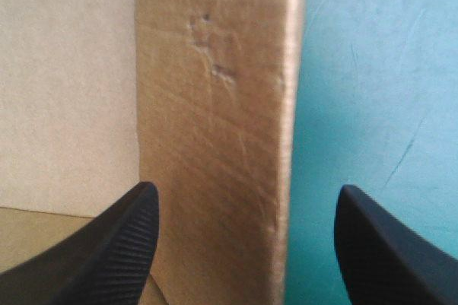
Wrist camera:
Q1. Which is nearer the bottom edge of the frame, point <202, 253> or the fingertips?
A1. Point <202, 253> is closer to the bottom edge than the fingertips.

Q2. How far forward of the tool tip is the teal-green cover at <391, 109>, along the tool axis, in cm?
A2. Roughly 8 cm.

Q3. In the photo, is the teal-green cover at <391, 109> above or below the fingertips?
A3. The teal-green cover at <391, 109> appears above the fingertips in the photo.

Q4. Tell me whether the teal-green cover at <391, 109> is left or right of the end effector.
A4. Should be right.

